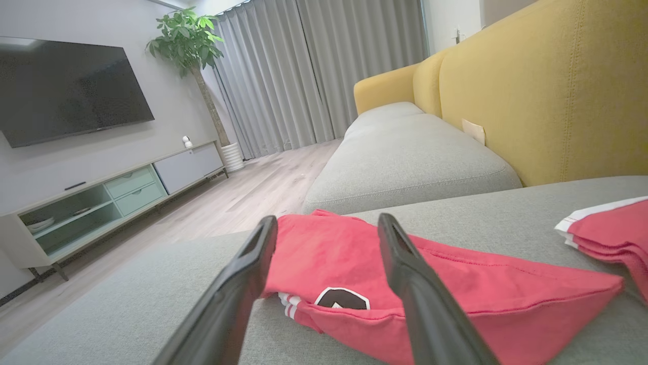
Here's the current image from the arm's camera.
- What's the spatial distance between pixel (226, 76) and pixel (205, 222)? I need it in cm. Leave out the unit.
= 292.6
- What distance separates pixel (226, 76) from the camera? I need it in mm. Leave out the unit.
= 3808
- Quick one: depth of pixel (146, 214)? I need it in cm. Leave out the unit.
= 254.2
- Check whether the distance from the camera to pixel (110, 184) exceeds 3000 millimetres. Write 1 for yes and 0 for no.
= 0
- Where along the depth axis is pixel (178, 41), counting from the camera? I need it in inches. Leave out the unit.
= 109.6
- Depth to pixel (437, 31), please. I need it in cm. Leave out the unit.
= 246.5
